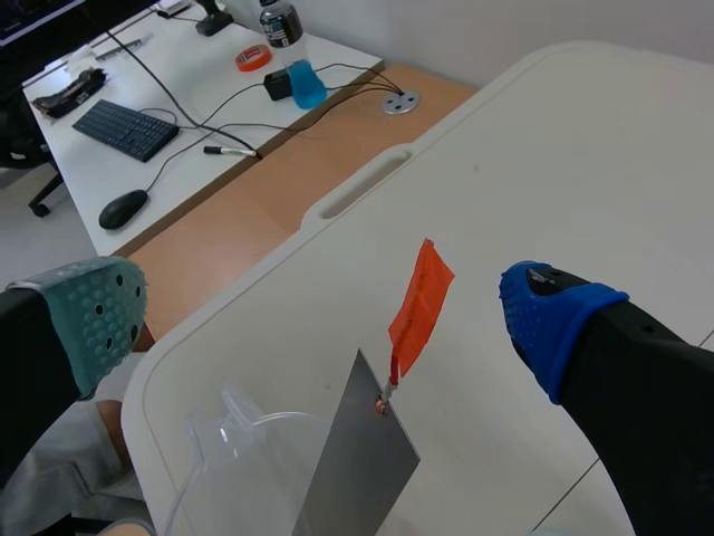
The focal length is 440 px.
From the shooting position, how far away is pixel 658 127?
35.2 centimetres

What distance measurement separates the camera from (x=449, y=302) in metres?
0.313

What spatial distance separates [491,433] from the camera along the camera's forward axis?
25.4 cm

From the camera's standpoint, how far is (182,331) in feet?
1.148

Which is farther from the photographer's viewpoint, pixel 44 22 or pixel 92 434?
pixel 44 22

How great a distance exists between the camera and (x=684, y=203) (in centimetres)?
30.8

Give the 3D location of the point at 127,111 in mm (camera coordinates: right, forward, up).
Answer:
(-588, 1076, 385)

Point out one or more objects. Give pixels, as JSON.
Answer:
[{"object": "metal plate", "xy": [359, 460]}, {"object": "orange handle", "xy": [422, 296]}]

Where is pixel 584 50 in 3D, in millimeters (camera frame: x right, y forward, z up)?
(218, 427, 212)

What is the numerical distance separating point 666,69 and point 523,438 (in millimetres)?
356

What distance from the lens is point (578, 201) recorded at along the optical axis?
0.332 meters

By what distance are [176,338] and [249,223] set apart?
16.43 inches

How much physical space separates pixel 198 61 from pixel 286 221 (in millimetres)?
729

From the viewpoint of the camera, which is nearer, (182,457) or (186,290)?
(182,457)

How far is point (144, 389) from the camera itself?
0.328m

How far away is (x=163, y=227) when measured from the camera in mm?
807

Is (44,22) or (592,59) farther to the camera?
(44,22)

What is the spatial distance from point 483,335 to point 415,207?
128 mm
